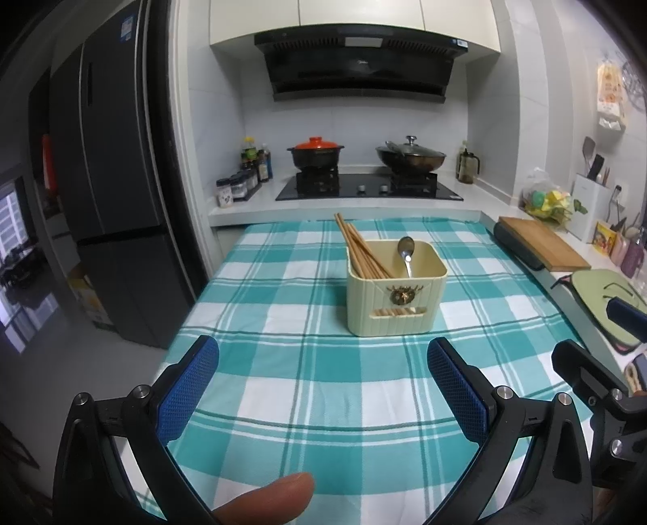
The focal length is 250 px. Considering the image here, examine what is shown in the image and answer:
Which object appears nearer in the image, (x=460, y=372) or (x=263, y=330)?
(x=460, y=372)

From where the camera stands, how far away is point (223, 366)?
374 millimetres

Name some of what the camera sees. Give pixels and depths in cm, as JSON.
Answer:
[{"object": "range hood", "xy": [359, 65], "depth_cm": 85.0}, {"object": "cream holder", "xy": [396, 297], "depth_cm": 36.4}, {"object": "worktop", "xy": [282, 363], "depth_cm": 38.0}, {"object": "spoon", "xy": [405, 254], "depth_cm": 44.9}]

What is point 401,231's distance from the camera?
2.494ft

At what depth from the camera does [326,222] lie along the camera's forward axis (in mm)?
846

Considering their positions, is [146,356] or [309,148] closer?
[309,148]

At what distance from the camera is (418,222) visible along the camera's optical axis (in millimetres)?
808

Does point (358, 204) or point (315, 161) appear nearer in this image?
point (358, 204)

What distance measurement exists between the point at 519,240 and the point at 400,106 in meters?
0.950

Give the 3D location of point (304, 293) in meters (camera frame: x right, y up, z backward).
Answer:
(-0.037, -0.056, -0.533)

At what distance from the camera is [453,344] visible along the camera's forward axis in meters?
0.382

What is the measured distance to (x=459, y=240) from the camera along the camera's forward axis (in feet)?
2.293

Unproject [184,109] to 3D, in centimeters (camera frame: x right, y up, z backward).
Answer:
(-44.8, 51.6, -60.3)

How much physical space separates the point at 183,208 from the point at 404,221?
773 mm

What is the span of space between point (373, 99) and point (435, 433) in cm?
137.8

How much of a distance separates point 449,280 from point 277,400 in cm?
45.6

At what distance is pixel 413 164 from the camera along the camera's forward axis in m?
0.903

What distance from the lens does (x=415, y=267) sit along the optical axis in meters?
0.471
